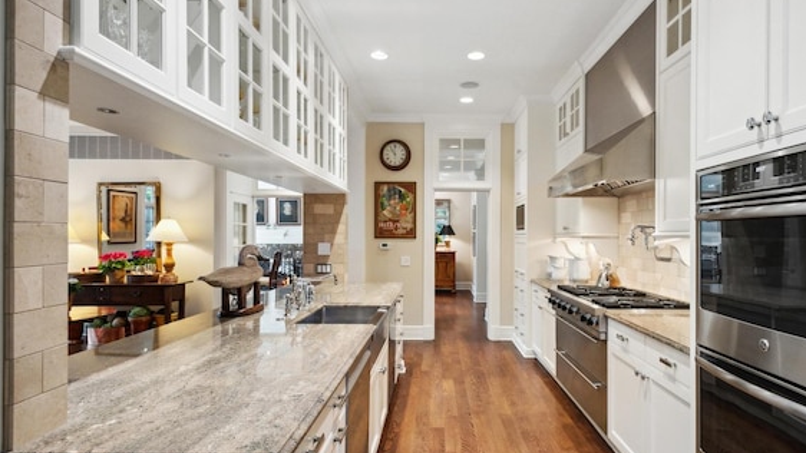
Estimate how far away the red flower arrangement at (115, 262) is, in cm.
454.3
